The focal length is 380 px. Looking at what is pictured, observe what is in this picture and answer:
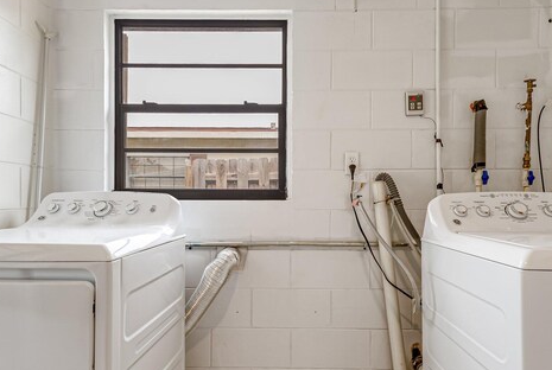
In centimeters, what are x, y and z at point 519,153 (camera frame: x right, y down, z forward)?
(119, -15, 187)

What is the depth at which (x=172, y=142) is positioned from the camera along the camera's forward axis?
6.71ft

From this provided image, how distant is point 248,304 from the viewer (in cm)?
185

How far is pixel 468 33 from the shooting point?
1.89 metres

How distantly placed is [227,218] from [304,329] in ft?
2.18

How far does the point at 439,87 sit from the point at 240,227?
118 cm

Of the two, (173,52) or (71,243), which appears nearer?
(71,243)

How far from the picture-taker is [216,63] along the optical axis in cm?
204

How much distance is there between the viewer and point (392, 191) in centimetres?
176

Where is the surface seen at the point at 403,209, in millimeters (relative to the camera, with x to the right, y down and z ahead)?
(589, 115, 1757)

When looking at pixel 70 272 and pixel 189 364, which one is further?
pixel 189 364

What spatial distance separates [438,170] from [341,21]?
86 cm

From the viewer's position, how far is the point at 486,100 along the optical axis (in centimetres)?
188

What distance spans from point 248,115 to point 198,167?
382 mm

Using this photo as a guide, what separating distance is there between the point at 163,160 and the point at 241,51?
2.33 feet

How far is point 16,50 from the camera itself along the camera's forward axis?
1.70 meters

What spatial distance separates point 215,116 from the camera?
2044 millimetres

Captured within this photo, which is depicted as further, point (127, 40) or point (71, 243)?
point (127, 40)

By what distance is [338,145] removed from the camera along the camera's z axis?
6.17 feet

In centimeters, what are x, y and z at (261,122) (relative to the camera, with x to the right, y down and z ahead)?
(-7, -33, 204)

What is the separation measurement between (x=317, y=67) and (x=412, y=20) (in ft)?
1.67
